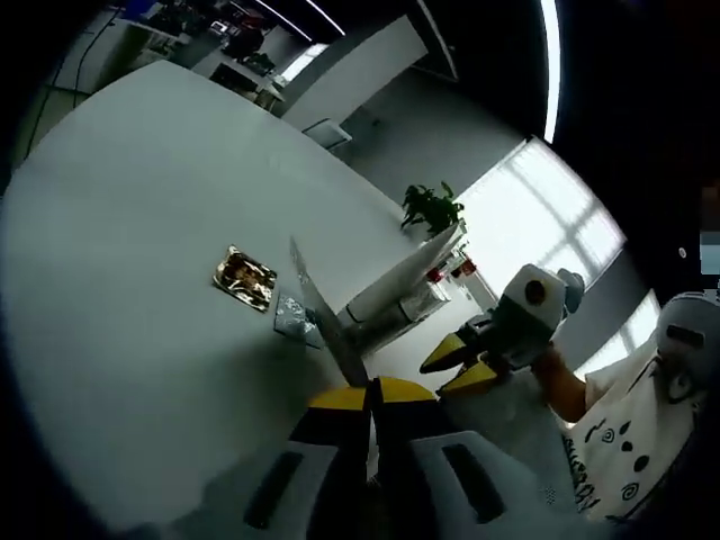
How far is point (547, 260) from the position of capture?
6.575 feet

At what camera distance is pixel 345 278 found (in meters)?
0.39

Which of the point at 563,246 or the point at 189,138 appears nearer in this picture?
the point at 189,138

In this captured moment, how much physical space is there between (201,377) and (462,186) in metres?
2.88

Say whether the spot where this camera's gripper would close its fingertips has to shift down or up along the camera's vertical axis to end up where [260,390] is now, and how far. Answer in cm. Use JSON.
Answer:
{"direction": "down", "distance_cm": 4.2}

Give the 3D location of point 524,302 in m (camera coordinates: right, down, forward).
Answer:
(0.162, 0.033, 0.202)

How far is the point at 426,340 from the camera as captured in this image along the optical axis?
1.543ft

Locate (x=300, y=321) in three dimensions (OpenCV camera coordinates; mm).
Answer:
(-68, 54, 238)

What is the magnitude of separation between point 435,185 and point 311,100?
5.945ft

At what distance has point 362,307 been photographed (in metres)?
0.25

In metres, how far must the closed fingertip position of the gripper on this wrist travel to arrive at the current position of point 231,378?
0.10

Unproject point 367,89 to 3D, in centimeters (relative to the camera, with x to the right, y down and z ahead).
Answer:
(1.8, -231.0, 241.5)

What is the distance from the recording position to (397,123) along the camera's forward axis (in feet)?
9.49

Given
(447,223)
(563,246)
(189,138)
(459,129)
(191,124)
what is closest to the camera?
(189,138)

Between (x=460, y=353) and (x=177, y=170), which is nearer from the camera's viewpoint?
(x=460, y=353)

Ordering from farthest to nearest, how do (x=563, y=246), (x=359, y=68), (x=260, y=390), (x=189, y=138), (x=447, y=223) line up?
(x=359, y=68) > (x=563, y=246) > (x=447, y=223) > (x=189, y=138) > (x=260, y=390)

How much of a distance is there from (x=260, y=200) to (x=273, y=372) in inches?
10.43

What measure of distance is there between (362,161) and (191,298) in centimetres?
332.6

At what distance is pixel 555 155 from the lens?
193.7 cm

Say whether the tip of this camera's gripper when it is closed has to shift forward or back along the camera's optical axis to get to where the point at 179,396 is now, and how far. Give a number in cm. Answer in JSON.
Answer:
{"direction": "back", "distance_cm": 2.5}

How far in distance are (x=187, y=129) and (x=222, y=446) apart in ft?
1.50

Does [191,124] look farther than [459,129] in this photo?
No

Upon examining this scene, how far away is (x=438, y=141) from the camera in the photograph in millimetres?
2637

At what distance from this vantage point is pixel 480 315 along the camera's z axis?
0.753ft

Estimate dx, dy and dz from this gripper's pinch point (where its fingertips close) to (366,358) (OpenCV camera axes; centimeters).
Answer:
(0.3, 6.1, 16.0)

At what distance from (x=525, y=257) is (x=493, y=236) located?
0.44 meters

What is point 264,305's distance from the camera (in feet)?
0.70
